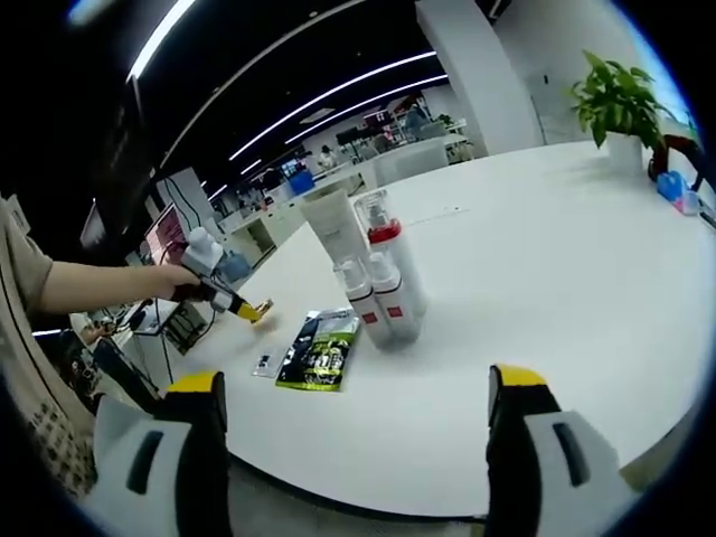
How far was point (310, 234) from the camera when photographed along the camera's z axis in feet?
3.038

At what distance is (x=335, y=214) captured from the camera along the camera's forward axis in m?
0.262

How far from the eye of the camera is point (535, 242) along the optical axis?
1.011ft

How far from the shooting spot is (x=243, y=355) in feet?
1.302

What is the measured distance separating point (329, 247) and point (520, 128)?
2.844 metres

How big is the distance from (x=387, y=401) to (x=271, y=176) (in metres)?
5.529

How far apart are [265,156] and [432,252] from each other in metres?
5.896

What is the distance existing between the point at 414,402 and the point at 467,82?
278.6 cm

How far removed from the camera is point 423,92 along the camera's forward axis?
4.334m

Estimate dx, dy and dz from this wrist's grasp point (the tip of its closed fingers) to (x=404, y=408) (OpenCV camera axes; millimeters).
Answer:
(37, 85, 73)

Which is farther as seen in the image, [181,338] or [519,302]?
[181,338]

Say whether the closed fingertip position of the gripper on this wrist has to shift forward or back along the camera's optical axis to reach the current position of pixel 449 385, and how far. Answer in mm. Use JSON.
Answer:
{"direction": "forward", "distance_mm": 74}

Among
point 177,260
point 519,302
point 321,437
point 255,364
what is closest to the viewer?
point 321,437

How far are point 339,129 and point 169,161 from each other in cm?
398.1

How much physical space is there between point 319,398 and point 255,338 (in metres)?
0.238

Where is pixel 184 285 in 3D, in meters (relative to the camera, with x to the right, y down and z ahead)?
(-0.302, 0.032, 0.332)

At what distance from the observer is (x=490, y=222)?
0.424m

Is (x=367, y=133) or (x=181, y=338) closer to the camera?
(x=181, y=338)

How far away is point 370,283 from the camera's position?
0.811ft

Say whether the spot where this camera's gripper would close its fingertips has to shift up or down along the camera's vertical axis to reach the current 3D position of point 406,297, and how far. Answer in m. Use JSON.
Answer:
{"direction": "up", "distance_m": 0.023}

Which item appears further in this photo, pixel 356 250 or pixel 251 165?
pixel 251 165

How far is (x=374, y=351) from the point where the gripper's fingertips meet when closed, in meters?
0.167

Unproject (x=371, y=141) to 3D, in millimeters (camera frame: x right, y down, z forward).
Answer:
(298, -2366, 3953)

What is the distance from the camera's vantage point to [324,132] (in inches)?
201.07

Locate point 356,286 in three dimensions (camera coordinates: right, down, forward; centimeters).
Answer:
(0.0, 2.0, 24.7)

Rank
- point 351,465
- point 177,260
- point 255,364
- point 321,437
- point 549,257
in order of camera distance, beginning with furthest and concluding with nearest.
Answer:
point 177,260, point 255,364, point 549,257, point 321,437, point 351,465

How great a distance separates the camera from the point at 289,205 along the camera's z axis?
9.354ft
